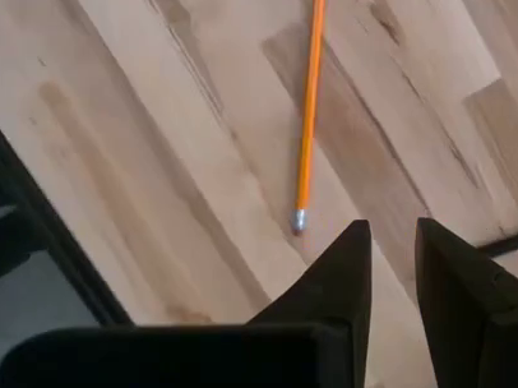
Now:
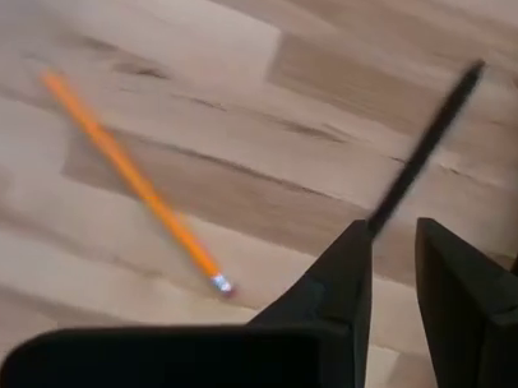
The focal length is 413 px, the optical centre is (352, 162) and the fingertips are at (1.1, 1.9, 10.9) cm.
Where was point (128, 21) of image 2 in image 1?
out of view
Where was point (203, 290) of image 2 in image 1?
[277, 212]
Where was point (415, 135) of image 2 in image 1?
out of view
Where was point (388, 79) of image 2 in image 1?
out of view
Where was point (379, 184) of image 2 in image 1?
[475, 237]
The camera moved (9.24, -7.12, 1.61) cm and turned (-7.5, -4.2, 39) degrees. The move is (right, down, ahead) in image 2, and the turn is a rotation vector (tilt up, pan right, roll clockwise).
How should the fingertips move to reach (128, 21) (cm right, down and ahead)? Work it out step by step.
Same point in image 1: out of view, so can't triangulate
Depth ≈ 24.2 cm
Right of the camera ≈ -13.3 cm
Down from the camera ≈ -8.4 cm
Offset = (right, down, depth) − fingertips = (-13.3, -8.4, 24.2) − (1.1, 1.9, 10.9) = (-14.4, -10.3, 13.3) cm
Between the fingers? no
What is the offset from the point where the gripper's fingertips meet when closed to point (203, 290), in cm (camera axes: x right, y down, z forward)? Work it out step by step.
Same point in image 1: (277, 212)
Lens distortion: small
Without the rotation = (277, 212) rotated by (7.5, 4.2, -39) degrees = (336, 187)
Disparity in x = 336 − 203 = 133 px
Pixels from centre = 336 − 352 = -16 px
Depth = (focal length × move right − pixels from centre × move ahead) ÷ disparity = (413 × 9.24 − (-16) × 1.61) ÷ 133 = (3816.12 − (-25.76)) ÷ 133 = 3841.88 ÷ 133 = 28.9 cm
Right of the camera = (x − centre x) × depth ÷ focal length = (203 − 352) × 28.9 ÷ 413 = -10.4 cm
Down from the camera = (y − centre y) × depth ÷ focal length = (290 − 162) × 28.9 ÷ 413 = 9.0 cm
Offset = (right, down, depth) − fingertips = (-10.4, 9.0, 28.9) − (1.1, 1.9, 10.9) = (-11.5, 7.1, 18.0) cm
Between the fingers? no
